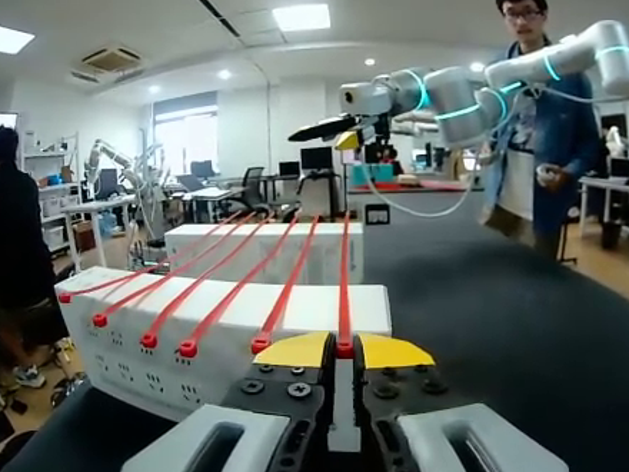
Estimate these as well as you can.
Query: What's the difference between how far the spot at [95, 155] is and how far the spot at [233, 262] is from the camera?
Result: 5.6 feet more distance.
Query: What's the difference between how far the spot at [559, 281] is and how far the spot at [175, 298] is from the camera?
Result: 0.6 feet more distance.
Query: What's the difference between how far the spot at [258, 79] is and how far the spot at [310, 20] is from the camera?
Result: 6.5 feet more distance.
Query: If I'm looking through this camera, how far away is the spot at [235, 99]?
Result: Estimated at 16.5 feet.
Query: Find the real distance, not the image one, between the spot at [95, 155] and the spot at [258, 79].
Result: Looks like 11.3 feet.
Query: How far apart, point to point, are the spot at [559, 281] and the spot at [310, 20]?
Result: About 11.2 feet.
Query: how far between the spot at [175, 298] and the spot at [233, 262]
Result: About 0.7 feet apart.
